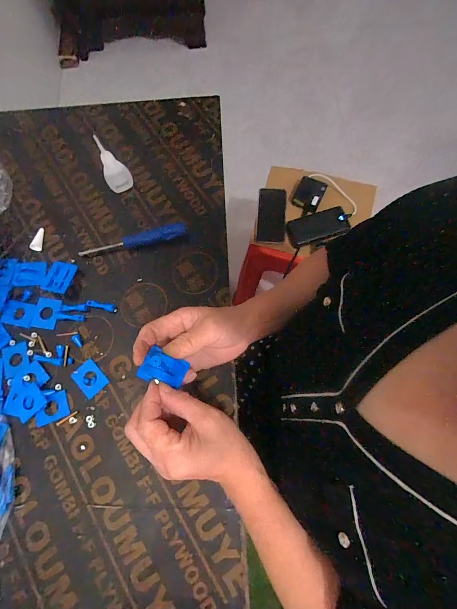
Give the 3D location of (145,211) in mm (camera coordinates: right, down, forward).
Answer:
(-126, -140, 450)

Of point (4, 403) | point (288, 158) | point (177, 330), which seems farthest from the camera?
point (288, 158)

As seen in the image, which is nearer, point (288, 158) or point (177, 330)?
point (177, 330)

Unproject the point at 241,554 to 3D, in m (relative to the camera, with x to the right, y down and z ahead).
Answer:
(0.014, 0.272, 0.326)

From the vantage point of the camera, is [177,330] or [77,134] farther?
[77,134]

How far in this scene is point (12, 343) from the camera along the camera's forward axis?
397 mm

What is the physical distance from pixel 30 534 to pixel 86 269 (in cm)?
32.1

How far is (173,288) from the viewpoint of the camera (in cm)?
41.6

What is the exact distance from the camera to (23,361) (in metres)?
0.39

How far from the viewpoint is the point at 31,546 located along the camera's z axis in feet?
1.09

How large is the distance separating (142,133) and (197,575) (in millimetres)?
606

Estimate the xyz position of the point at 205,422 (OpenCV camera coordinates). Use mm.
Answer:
(-21, 107, 270)

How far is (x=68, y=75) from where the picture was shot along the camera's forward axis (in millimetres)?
1615

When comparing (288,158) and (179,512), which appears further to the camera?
(288,158)

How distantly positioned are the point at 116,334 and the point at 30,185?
0.29 metres

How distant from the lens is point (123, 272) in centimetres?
42.0

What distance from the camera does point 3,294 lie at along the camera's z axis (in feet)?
1.35

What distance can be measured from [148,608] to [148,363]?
260mm

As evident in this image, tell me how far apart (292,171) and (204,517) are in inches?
32.94

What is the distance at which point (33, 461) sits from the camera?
0.36 m

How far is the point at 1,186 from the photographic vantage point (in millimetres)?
423

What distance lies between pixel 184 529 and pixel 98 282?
32.4 cm

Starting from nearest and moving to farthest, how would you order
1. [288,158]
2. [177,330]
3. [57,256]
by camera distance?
[177,330]
[57,256]
[288,158]
